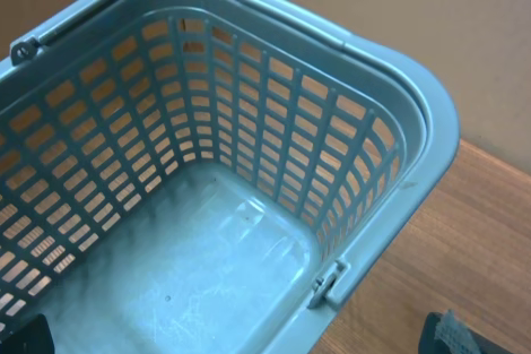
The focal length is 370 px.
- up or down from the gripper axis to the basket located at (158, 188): down
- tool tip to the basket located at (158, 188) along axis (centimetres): 38
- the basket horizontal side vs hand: left
